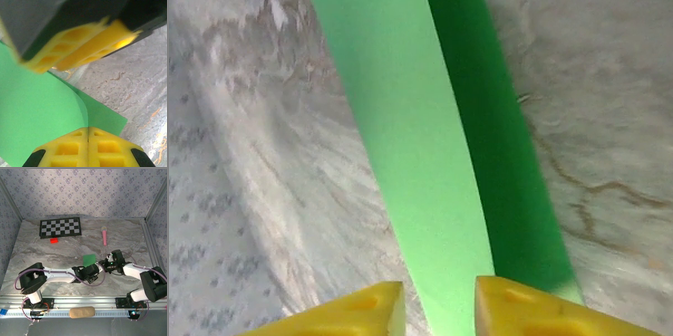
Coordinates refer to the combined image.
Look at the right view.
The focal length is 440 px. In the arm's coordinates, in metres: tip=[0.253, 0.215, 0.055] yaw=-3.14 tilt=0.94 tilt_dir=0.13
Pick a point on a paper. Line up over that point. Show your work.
Paper: at (401, 90)
Spot straight below the gripper: (565, 219)
Offset right in the picture ≈ -0.067 m
Offset up in the picture ≈ 0.015 m
Picture right, in the arm's axes = (cos(yaw), sin(yaw)) = (cos(-3.14), sin(-3.14)) = (-1.000, -0.002)
Picture up, in the arm's axes = (-sin(yaw), cos(yaw)) = (0.002, -1.000)
Move = offset right · picture right + offset up · picture up = -0.067 · (-1.000, -0.002) + 0.015 · (0.002, -1.000) = (0.067, -0.015) m
Goal = tip + move = (0.253, 0.215) + (0.067, -0.015) = (0.320, 0.200) m
Length of the move = √(0.067² + (-0.015)²) = 0.069 m
Lined up before moving (within 0.02 m)? 0.069 ≥ 0.02, so no
